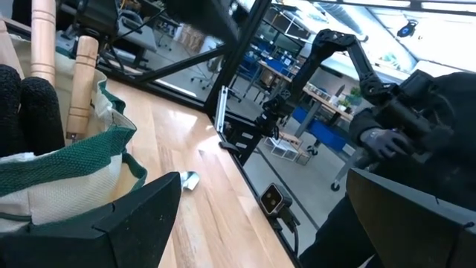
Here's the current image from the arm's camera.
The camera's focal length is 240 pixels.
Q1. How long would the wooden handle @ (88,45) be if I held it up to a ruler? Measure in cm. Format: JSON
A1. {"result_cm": 9}

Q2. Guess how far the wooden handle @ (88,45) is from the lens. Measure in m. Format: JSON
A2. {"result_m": 0.22}

